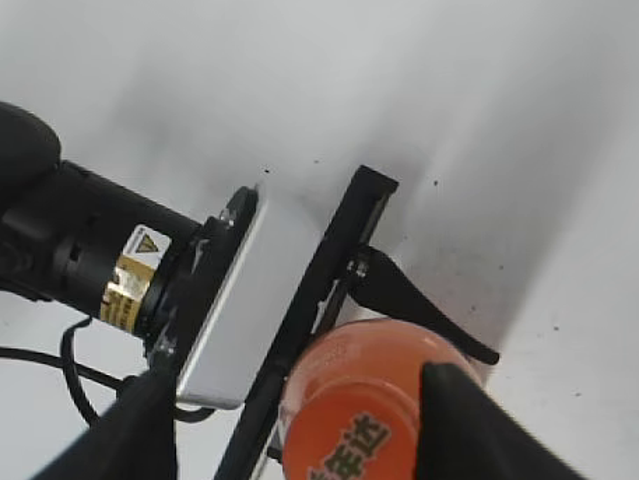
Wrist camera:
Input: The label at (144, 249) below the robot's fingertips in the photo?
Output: no
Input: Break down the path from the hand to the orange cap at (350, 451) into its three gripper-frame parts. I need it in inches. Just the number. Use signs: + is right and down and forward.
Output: 0.4, 0.7, 0.4
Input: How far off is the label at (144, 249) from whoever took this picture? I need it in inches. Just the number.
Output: 10.5
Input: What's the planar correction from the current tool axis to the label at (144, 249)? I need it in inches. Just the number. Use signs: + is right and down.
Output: -2.3, 1.2
